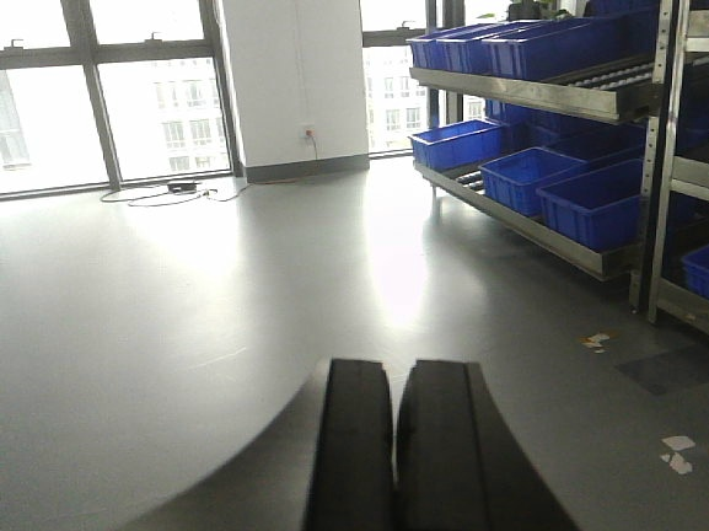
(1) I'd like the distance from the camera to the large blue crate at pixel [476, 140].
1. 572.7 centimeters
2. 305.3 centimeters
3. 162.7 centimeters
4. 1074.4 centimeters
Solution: 2
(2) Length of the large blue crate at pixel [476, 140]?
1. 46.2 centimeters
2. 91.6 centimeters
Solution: 1
